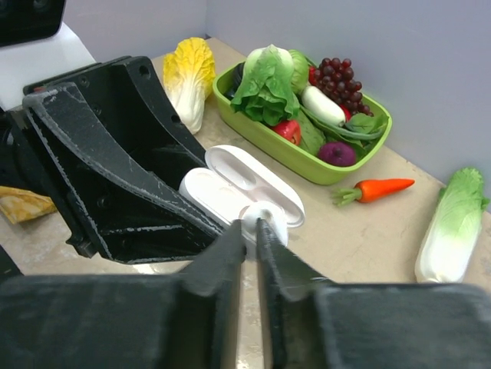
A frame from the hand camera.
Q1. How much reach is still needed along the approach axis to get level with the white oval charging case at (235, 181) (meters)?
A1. 0.030

